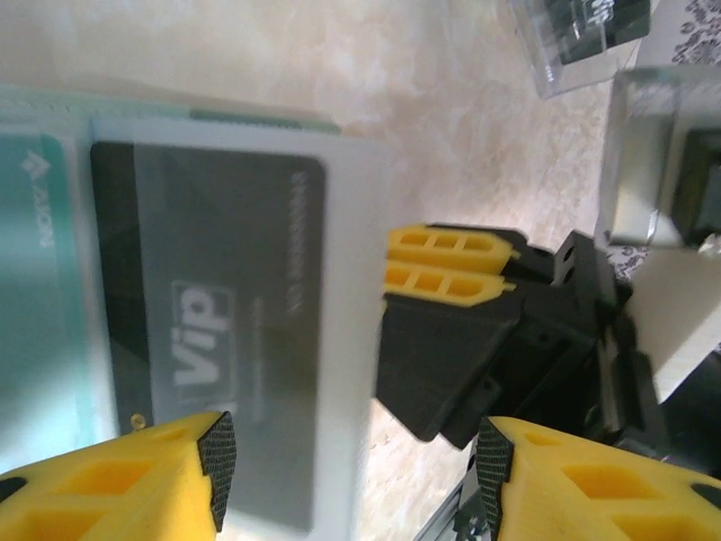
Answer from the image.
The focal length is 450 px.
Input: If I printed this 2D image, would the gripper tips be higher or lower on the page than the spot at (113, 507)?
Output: higher
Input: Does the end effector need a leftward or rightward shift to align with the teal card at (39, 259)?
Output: left
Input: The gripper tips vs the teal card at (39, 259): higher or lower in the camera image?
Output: lower
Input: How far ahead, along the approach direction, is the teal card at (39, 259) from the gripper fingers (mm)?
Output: 12
